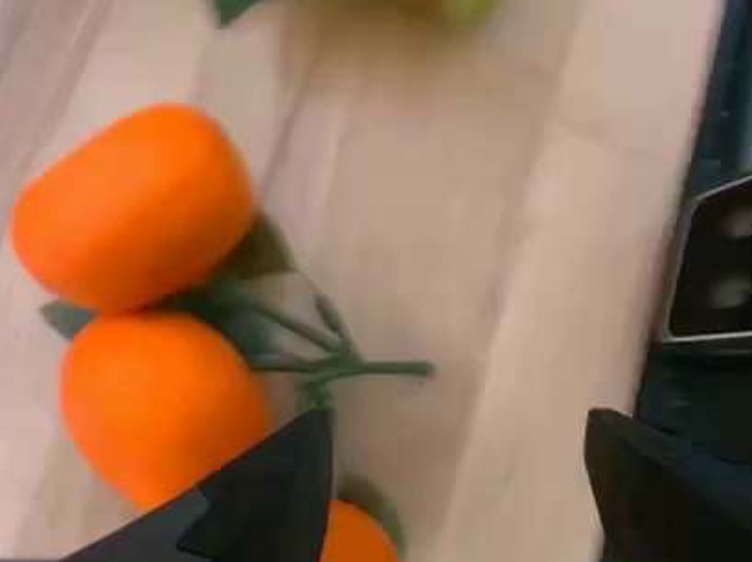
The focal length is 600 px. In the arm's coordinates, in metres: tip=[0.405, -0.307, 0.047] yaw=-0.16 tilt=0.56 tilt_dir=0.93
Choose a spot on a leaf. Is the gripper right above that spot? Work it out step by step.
Leaf: pixel (260, 258)
Going straight down, the gripper lands at: (397, 435)
Gap right in the picture ≈ -0.034 m
Gap up in the picture ≈ 0.043 m
Picture right, in the arm's axes = (cos(yaw), sin(yaw)) = (cos(-0.16), sin(-0.16)) = (0.987, -0.159)
Picture up, in the arm's axes = (-sin(yaw), cos(yaw)) = (0.159, 0.987)
Move = gap right × picture right + gap up × picture up = -0.034 × (0.987, -0.159) + 0.043 × (0.159, 0.987) = (-0.027, 0.048) m
Target = tip + move = (0.405, -0.307) + (-0.027, 0.048) = (0.378, -0.259) m
Length of the move = √((-0.027)² + 0.048²) = 0.055 m
Lined up (within 0.02 m)? 0.055 ≥ 0.02, so no
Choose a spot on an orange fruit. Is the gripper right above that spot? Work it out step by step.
Orange fruit: pixel (136, 210)
Going straight down, the gripper lands at: (397, 435)
Gap right in the picture ≈ -0.056 m
Gap up in the picture ≈ 0.038 m
Picture right, in the arm's axes = (cos(yaw), sin(yaw)) = (cos(-0.16), sin(-0.16)) = (0.987, -0.159)
Picture up, in the arm's axes = (-sin(yaw), cos(yaw)) = (0.159, 0.987)
Move = gap right × picture right + gap up × picture up = -0.056 × (0.987, -0.159) + 0.038 × (0.159, 0.987) = (-0.049, 0.046) m
Target = tip + move = (0.405, -0.307) + (-0.049, 0.046) = (0.356, -0.261) m
Length of the move = √((-0.049)² + 0.046²) = 0.067 m
Lined up (within 0.02 m)? 0.067 ≥ 0.02, so no
